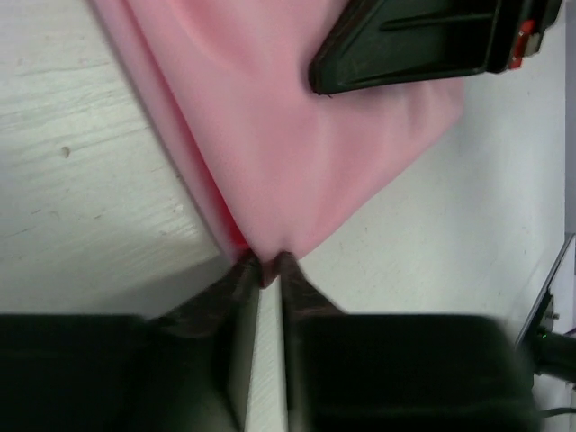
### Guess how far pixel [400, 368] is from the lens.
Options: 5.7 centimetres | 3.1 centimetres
3.1 centimetres

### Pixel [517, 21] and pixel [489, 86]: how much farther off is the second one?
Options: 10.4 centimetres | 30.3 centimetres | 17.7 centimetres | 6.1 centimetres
17.7 centimetres

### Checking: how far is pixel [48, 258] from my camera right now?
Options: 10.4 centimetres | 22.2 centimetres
10.4 centimetres

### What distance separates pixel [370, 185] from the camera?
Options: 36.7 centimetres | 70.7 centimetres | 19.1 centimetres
19.1 centimetres

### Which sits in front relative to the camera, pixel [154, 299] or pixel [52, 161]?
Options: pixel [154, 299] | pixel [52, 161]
pixel [52, 161]

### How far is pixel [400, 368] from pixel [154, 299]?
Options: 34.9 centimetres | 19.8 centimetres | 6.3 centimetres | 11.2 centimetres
11.2 centimetres

